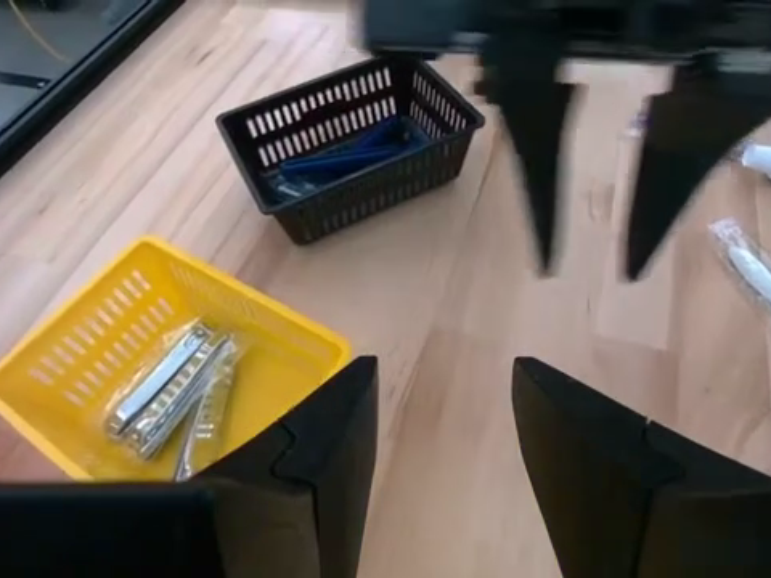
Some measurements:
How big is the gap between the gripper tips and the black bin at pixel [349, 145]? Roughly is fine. The fingertips are 33 centimetres from the black bin at pixel [349, 145].
